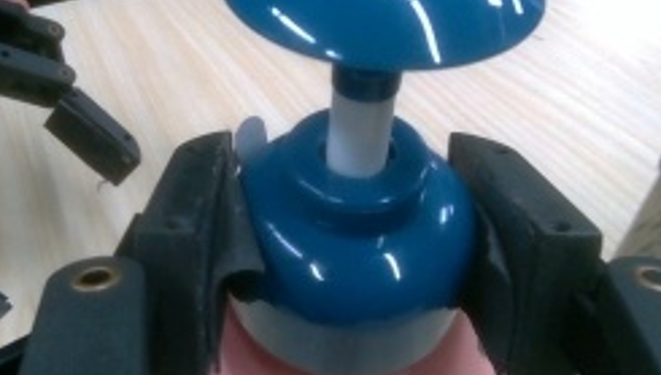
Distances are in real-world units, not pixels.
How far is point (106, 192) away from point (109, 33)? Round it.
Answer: A string stretched from point (106, 192) to point (109, 33) would measure 6in.
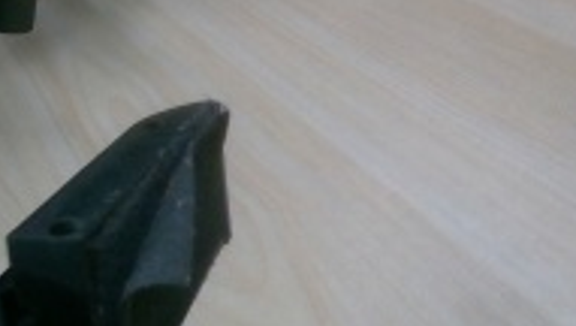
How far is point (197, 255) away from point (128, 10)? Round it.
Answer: A string stretched from point (197, 255) to point (128, 10) would measure 11in.
